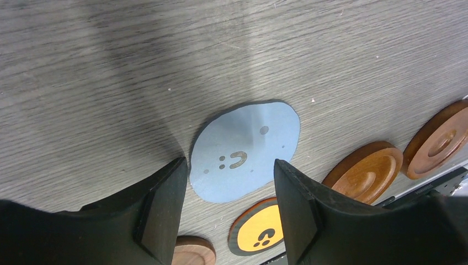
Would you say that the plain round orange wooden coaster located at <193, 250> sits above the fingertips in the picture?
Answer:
no
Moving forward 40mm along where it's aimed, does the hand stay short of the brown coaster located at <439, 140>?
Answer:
yes
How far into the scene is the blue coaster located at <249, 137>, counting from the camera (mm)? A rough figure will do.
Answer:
158mm
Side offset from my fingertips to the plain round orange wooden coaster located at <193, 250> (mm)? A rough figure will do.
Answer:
left 31mm
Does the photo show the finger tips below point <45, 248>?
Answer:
no
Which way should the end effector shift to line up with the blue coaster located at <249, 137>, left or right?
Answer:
right
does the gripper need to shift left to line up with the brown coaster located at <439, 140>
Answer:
no
